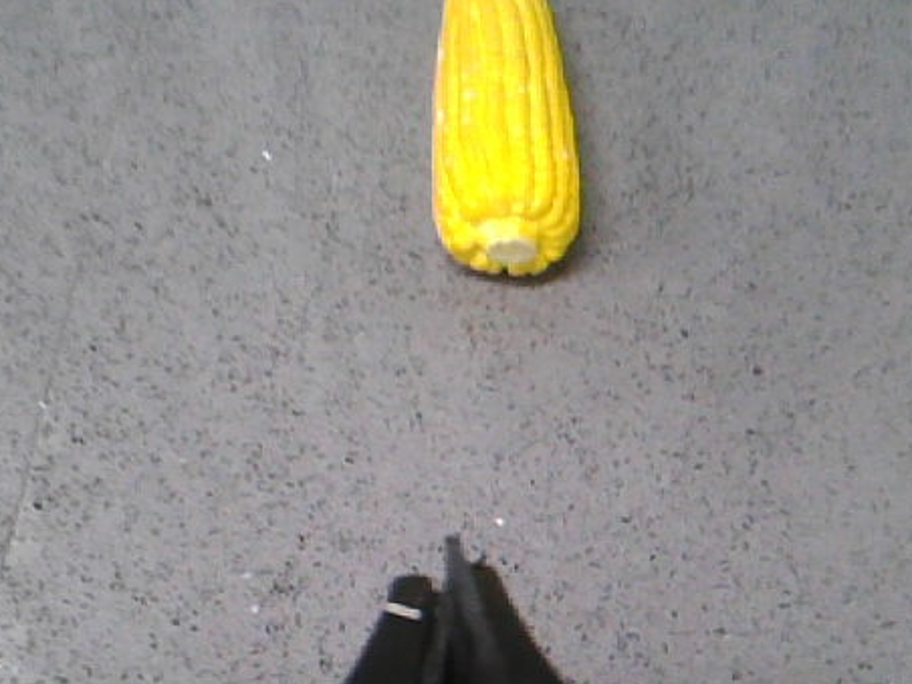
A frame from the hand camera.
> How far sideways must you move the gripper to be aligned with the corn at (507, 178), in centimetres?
2.0 right
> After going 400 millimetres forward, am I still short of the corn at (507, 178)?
no
